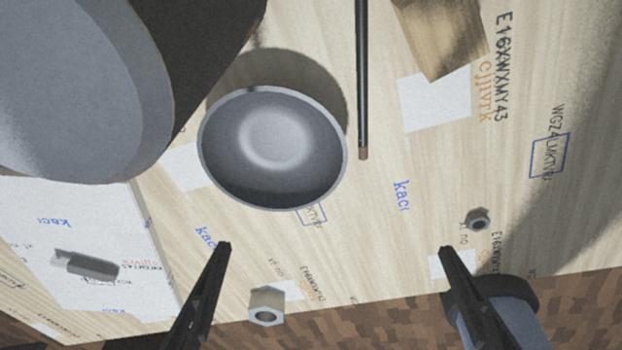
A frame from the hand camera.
Input: The can at (109, 80) or the bowl at (272, 148), which one's closer? Tell me briefly.
Output: The can is closer to the camera.
Input: How far is the pen at (362, 75) from the plug at (86, 267)? Measure in inches. Tell me briefly.
Output: Straight line: 11.9in.
Input: does the camera sit more than 8in from the block at (442, 34)
Reply YES or NO.
Output: NO
Input: Under 20in from the camera, the plug at (86, 267)? Reply YES or NO.
Output: YES
Input: Is the pen at (362, 75) set back farther from the camera than the book at (92, 235)? Reply YES or NO.
Output: NO
Input: does the camera sit more than 20in from the nut at (477, 224)
Reply YES or NO.
Output: NO
Input: What's the camera depth reading for pixel (572, 236)? Measure in inches. Tell me briefly.
Output: 10.5in.
Input: Which has the lower depth value, pixel (577, 97) or pixel (261, 348)? Tell me briefly.
Output: Pixel (577, 97) is closer.
